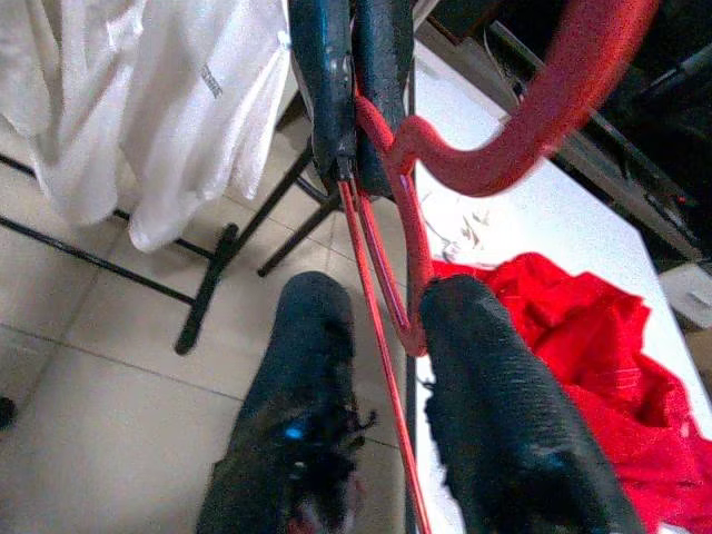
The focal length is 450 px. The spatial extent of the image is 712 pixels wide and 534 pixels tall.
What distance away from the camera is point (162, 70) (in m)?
0.620

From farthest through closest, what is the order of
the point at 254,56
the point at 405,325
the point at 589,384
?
the point at 254,56, the point at 589,384, the point at 405,325

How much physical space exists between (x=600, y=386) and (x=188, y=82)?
61.8cm

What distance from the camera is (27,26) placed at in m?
0.557

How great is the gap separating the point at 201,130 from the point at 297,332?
631mm

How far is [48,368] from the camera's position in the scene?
822 mm

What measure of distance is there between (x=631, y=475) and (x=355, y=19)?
1.472 ft

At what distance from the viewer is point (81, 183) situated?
29.73 inches

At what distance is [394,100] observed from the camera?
0.119m

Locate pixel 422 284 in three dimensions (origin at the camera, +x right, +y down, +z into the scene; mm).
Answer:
(15, 5, 94)

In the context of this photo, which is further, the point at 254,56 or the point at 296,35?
the point at 254,56

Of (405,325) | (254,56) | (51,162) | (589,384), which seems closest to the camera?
(405,325)

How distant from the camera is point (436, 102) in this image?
730 mm

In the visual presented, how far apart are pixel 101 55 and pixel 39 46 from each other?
8.3 centimetres

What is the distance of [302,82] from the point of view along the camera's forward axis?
119mm

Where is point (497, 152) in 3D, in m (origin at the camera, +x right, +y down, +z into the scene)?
(0.018, -0.014, 0.057)

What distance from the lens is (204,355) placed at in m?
0.967

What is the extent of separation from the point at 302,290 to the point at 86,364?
92.7 centimetres

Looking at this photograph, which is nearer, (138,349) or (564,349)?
(564,349)

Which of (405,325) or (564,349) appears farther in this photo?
(564,349)

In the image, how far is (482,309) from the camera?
76 mm

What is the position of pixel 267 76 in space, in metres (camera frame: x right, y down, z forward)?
(-0.103, -0.226, 0.555)

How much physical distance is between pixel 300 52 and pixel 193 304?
95.0 centimetres
